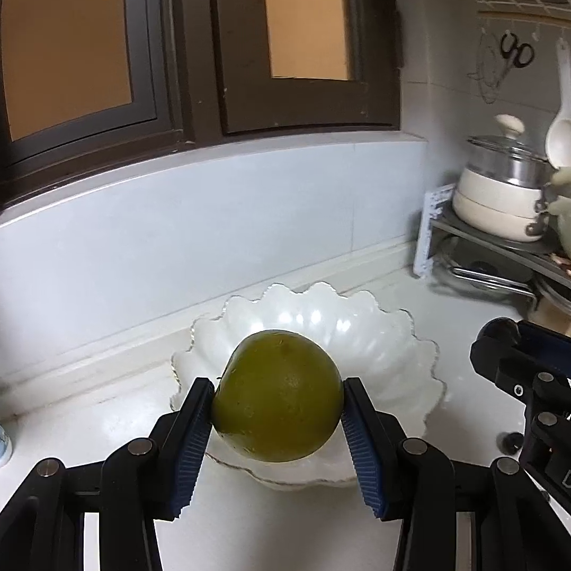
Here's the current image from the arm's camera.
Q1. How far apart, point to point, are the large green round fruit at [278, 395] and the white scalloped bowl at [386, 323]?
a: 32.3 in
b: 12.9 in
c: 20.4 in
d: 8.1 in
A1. b

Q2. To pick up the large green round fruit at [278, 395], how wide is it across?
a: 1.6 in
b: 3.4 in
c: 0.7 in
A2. a

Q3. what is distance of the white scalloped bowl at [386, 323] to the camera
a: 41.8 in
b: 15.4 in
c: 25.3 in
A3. b

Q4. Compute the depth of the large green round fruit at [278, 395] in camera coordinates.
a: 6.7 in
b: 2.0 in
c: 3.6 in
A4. c

